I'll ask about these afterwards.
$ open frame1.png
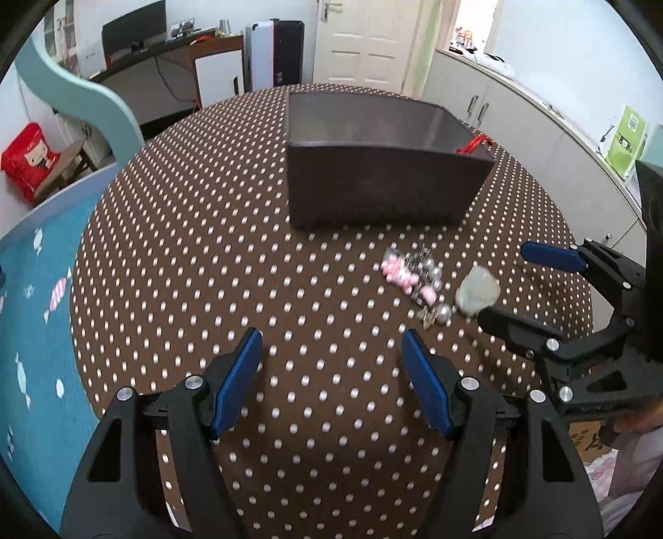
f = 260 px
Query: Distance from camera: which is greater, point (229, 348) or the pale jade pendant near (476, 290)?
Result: pale jade pendant near (476, 290)
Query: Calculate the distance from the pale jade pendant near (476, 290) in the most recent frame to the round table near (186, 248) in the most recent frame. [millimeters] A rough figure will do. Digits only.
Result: 206
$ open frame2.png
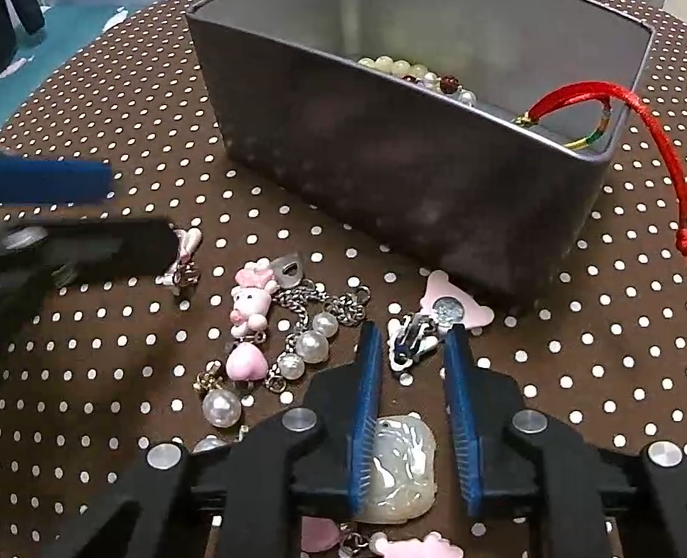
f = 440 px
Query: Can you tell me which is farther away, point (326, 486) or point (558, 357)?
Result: point (558, 357)
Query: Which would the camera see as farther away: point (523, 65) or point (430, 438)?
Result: point (523, 65)
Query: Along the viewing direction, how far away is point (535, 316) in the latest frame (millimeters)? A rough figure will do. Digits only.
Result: 135
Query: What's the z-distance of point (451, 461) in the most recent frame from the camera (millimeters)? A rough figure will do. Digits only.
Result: 115
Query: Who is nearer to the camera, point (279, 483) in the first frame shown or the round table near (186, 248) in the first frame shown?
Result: point (279, 483) in the first frame shown
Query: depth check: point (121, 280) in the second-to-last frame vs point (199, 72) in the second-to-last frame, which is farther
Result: point (199, 72) in the second-to-last frame
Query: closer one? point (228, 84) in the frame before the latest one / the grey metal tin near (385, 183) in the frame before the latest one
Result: grey metal tin near (385, 183) in the frame before the latest one
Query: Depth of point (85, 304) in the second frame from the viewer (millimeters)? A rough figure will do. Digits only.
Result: 153
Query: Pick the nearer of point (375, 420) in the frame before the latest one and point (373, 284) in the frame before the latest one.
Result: point (375, 420) in the frame before the latest one
